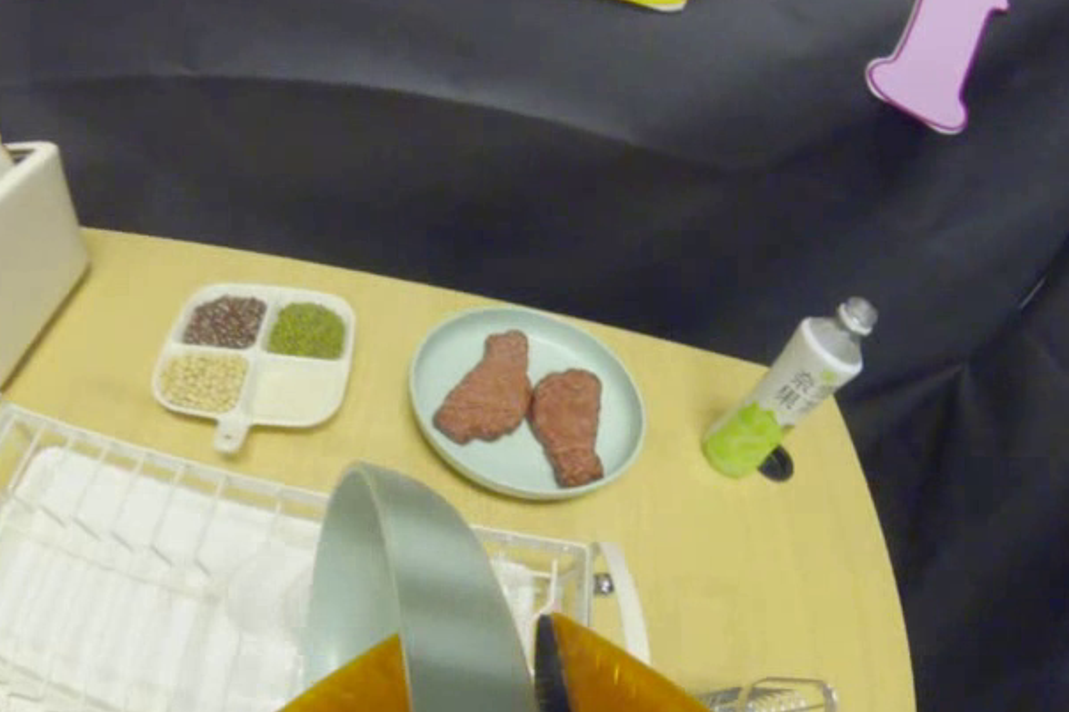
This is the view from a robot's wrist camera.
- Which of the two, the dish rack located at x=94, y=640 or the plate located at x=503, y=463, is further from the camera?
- the plate
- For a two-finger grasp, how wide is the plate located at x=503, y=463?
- 212 millimeters
